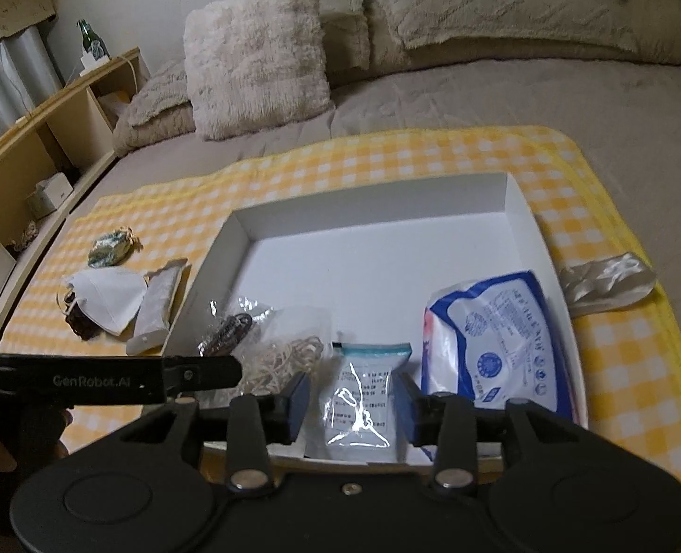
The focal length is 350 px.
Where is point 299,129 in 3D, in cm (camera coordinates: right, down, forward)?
(-8.2, -28.9, 64.0)

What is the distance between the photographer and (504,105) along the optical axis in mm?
518

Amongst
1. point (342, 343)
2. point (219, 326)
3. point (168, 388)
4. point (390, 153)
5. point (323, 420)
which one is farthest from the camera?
point (390, 153)

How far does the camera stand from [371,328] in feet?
0.96

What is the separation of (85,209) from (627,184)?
1073 mm

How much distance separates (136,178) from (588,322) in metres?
0.92

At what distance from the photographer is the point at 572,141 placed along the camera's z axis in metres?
0.40

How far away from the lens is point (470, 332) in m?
0.21

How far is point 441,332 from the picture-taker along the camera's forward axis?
23.3cm

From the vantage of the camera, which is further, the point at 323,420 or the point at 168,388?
the point at 323,420

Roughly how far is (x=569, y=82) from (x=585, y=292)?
59.1 cm

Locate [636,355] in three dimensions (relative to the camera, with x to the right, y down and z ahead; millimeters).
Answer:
(234, 60, 198)

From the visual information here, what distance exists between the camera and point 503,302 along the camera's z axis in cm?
20.3

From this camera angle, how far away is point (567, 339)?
0.19m

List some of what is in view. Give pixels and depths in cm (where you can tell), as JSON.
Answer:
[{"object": "white box", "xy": [520, 202], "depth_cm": 28.7}, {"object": "blue-and-white pack", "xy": [497, 337], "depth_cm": 19.7}, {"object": "small clear sachet", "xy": [363, 405]}]

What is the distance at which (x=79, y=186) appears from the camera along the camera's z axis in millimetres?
780

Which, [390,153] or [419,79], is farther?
[419,79]

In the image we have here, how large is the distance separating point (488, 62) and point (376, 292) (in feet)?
2.38
